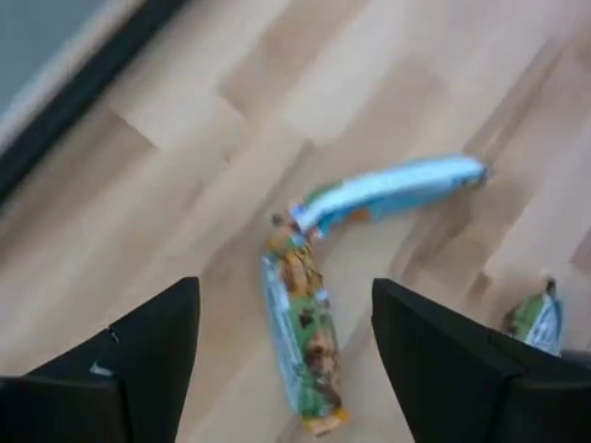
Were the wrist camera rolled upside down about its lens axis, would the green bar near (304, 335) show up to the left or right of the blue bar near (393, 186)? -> right
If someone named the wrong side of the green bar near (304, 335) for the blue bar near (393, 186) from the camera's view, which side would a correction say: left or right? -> right
